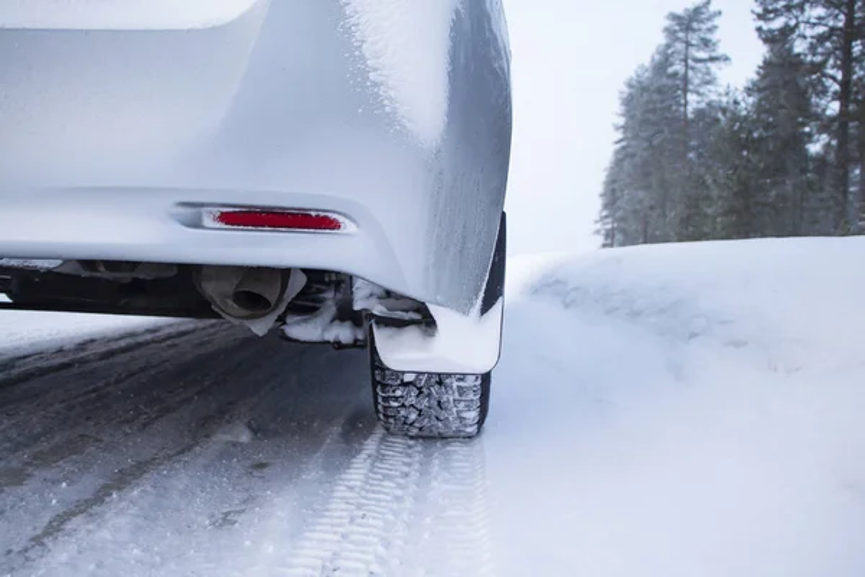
The distance from the camera to the car taillight area is 1.4 m.
